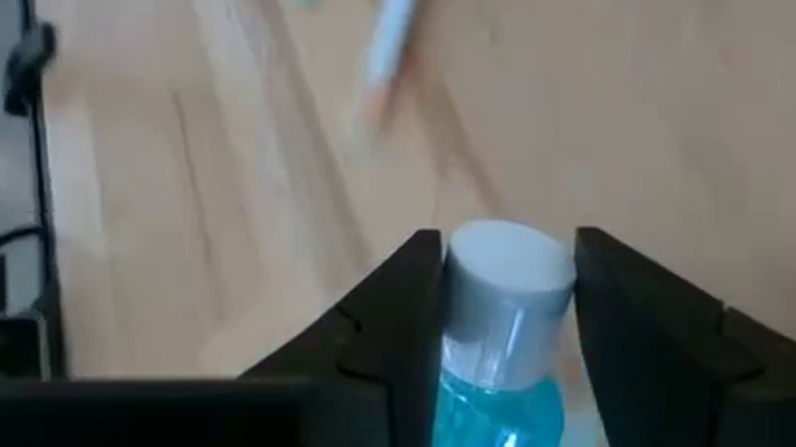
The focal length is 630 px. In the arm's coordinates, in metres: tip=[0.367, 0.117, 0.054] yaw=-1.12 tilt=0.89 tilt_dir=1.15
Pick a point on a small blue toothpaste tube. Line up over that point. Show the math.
Small blue toothpaste tube: at (499, 386)
Spot straight below the gripper: (506, 253)
Offset right in the image ≈ -0.001 m
Offset up in the image ≈ -0.022 m
Image right, in the arm's axes = (cos(yaw), sin(yaw)) = (cos(-1.12), sin(-1.12)) = (0.436, -0.900)
Image up, in the arm's axes = (-sin(yaw), cos(yaw)) = (0.900, 0.436)
Move = offset right × image right + offset up × image up = -0.001 × (0.436, -0.900) + (-0.022) × (0.900, 0.436) = (-0.020, -0.009) m
Target = tip + move = (0.367, 0.117) + (-0.020, -0.009) = (0.347, 0.108) m
Length of the move = √((-0.020)² + (-0.009)²) = 0.022 m
Lined up to begin with (within 0.02 m)? 0.022 ≥ 0.02, so no
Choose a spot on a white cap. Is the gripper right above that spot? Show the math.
White cap: at (505, 277)
Spot straight below the gripper: (506, 253)
Offset right in the image ≈ 0.006 m
Offset up in the image ≈ -0.005 m
Image right, in the arm's axes = (cos(yaw), sin(yaw)) = (cos(-1.12), sin(-1.12)) = (0.436, -0.900)
Image up, in the arm's axes = (-sin(yaw), cos(yaw)) = (0.900, 0.436)
Move = offset right × image right + offset up × image up = 0.006 × (0.436, -0.900) + (-0.005) × (0.900, 0.436) = (-0.002, -0.008) m
Target = tip + move = (0.367, 0.117) + (-0.002, -0.008) = (0.365, 0.109) m
Length of the move = √((-0.002)² + (-0.008)²) = 0.008 m
Lined up (within 0.02 m)? 0.008 < 0.02, so yes
